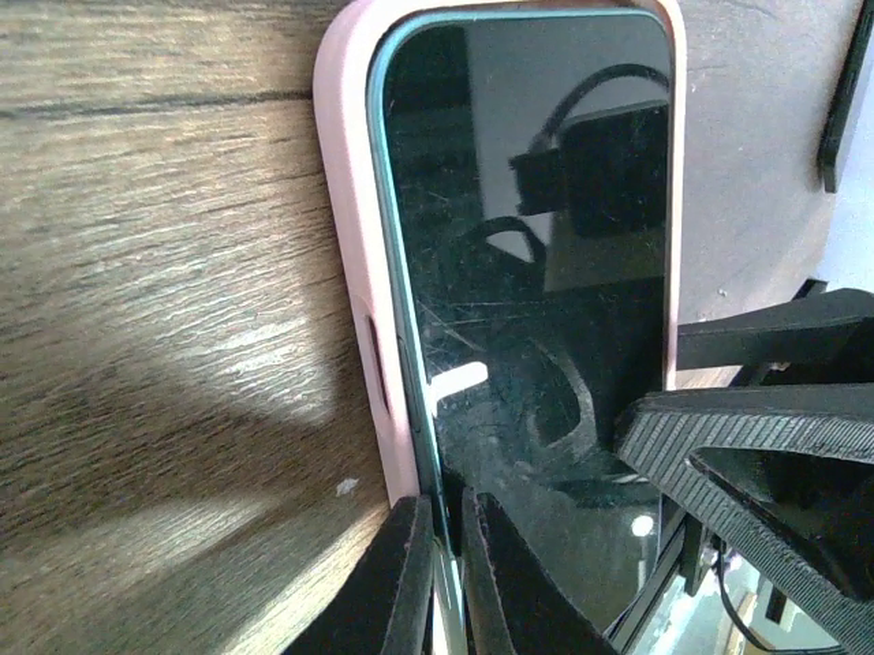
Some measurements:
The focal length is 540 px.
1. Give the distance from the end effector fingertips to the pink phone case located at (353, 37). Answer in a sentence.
From the end effector fingertips to the pink phone case it is 7.8 cm.
